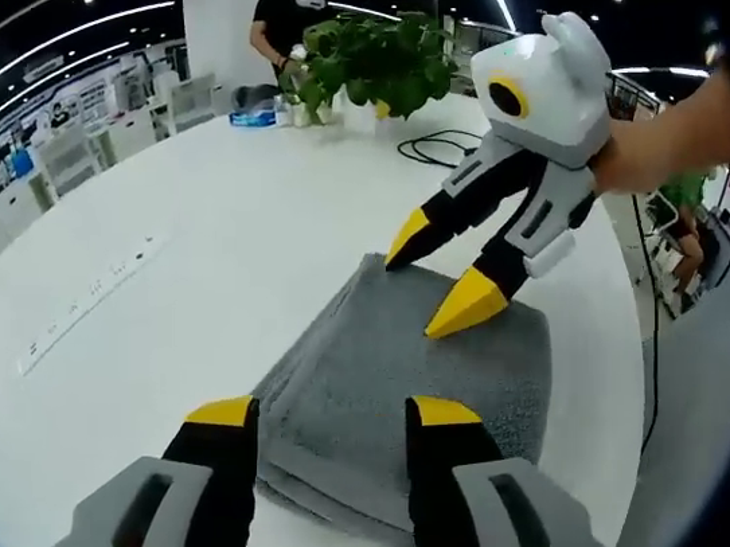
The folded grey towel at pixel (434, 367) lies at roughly 139 millimeters from the camera.
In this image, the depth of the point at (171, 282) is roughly 249 millimeters.
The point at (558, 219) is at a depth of 125 millimeters.
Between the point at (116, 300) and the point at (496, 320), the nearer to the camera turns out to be the point at (496, 320).
